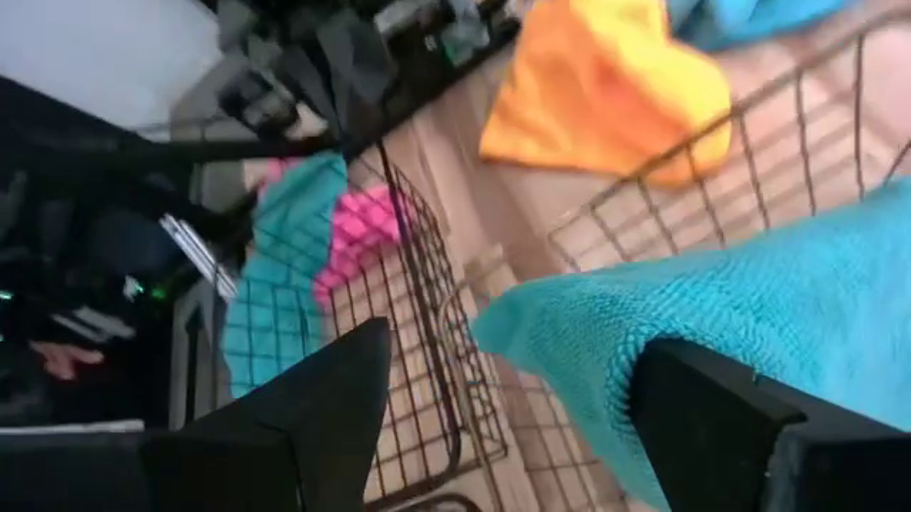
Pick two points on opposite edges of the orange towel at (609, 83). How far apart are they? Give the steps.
Real size ≈ 20.4 cm
Edge pixels: (510, 72), (729, 98)
Size in the image = √((729 − 510)² + (98 − 72)²) = 221 px
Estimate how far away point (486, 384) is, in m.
0.39
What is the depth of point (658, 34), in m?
0.37
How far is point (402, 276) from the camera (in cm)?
48.6
